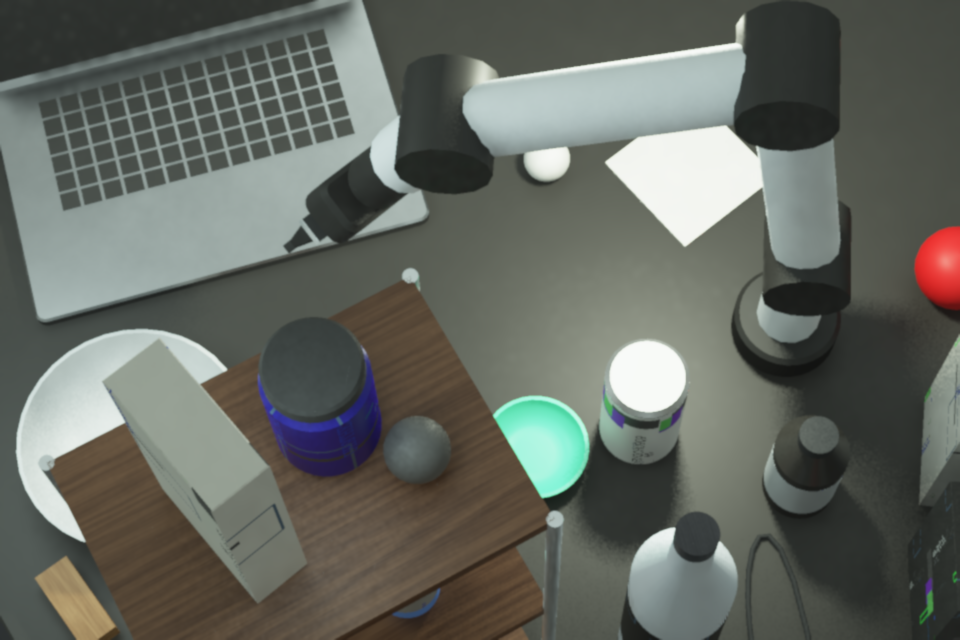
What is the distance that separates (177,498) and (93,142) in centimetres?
68.9

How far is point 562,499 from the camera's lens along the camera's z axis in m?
1.592

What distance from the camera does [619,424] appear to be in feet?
5.015

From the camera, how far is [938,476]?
1513 mm

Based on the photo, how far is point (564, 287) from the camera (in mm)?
1665

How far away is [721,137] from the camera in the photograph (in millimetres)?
1713

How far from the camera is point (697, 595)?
52.45 inches

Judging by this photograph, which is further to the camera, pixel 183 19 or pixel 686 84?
pixel 183 19

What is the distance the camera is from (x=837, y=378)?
162.8 cm

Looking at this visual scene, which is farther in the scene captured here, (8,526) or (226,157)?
(226,157)

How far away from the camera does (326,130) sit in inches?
67.44

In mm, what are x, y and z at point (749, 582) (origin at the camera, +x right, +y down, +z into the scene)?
(217, 211, 1558)

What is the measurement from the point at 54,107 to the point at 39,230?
4.74 inches

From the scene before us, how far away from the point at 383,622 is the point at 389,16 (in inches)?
25.81

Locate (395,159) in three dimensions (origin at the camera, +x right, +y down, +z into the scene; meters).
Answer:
(-0.058, -0.110, 1.324)

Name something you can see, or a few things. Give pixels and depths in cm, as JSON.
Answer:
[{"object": "ball", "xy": [547, 163], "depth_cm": 167.1}, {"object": "jar", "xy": [320, 396], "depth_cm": 105.9}]

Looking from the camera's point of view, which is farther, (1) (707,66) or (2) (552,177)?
(2) (552,177)

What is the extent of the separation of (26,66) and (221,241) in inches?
9.63
